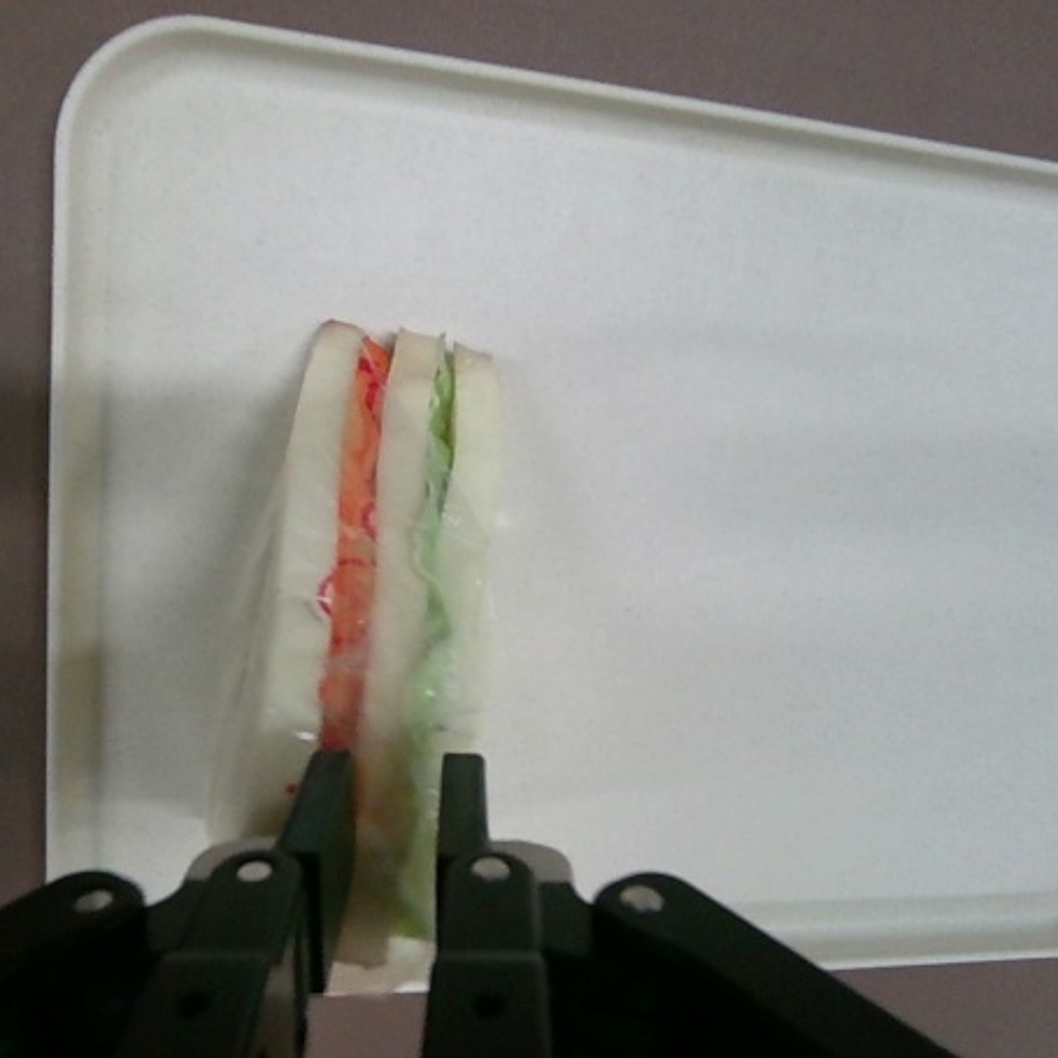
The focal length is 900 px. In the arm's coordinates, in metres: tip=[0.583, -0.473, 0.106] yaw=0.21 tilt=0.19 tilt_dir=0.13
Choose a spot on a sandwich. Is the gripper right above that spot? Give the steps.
Sandwich: at (394, 547)
Going straight down, the gripper lands at: (402, 800)
Offset right in the picture ≈ 0.002 m
Offset up in the picture ≈ 0.043 m
Picture right, in the arm's axes = (cos(yaw), sin(yaw)) = (cos(0.21), sin(0.21)) = (0.978, 0.208)
Picture up, in the arm's axes = (-sin(yaw), cos(yaw)) = (-0.208, 0.978)
Move = offset right · picture right + offset up · picture up = 0.002 · (0.978, 0.208) + 0.043 · (-0.208, 0.978) = (-0.007, 0.042) m
New position = tip + move = (0.583, -0.473) + (-0.007, 0.042) = (0.576, -0.431) m
Length of the move = √((-0.007)² + 0.042²) = 0.043 m
Lined up (within 0.02 m)? 0.043 ≥ 0.02, so no
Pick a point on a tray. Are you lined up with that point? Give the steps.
Tray: at (835, 454)
Going straight down, the gripper lands at: (402, 800)
Offset right in the picture ≈ 0.148 m
Offset up in the picture ≈ 0.047 m
Picture right, in the arm's axes = (cos(yaw), sin(yaw)) = (cos(0.21), sin(0.21)) = (0.978, 0.208)
Picture up, in the arm's axes = (-sin(yaw), cos(yaw)) = (-0.208, 0.978)
Move = offset right · picture right + offset up · picture up = 0.148 · (0.978, 0.208) + 0.047 · (-0.208, 0.978) = (0.135, 0.077) m
New position = tip + move = (0.583, -0.473) + (0.135, 0.077) = (0.718, -0.396) m
Length of the move = √(0.135² + 0.077²) = 0.155 m
Lined up (within 0.02 m)? 0.155 ≥ 0.02, so no
